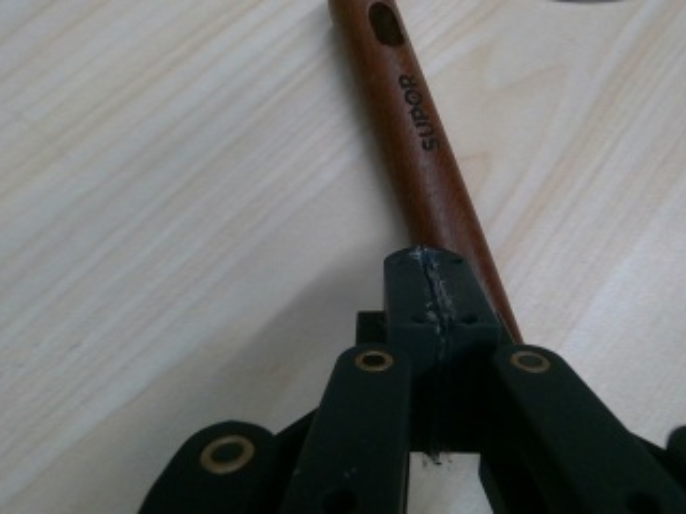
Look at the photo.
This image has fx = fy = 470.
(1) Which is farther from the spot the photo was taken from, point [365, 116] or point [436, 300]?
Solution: point [365, 116]
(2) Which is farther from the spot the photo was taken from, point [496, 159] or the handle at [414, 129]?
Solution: point [496, 159]
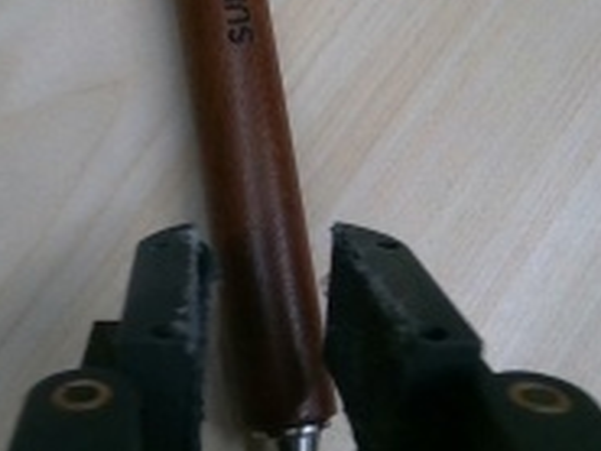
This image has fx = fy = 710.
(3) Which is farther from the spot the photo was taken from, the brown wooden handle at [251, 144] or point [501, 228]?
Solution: point [501, 228]
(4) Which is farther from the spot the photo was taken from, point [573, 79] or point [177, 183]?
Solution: point [573, 79]
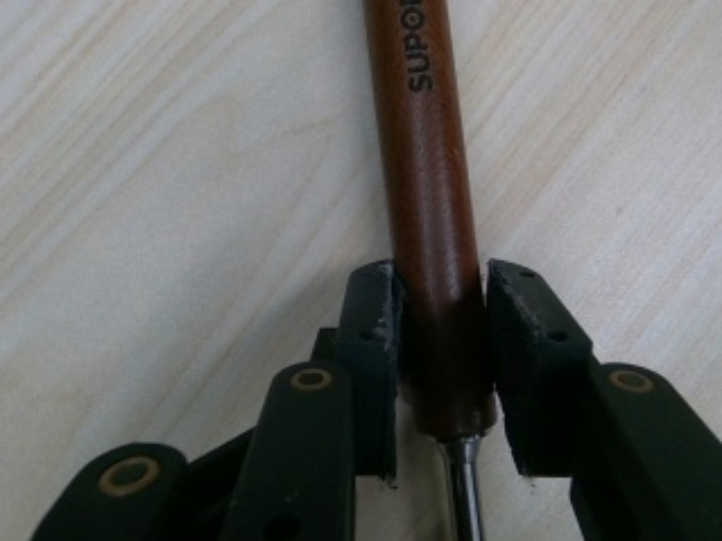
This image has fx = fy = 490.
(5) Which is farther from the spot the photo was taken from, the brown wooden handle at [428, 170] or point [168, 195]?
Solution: point [168, 195]
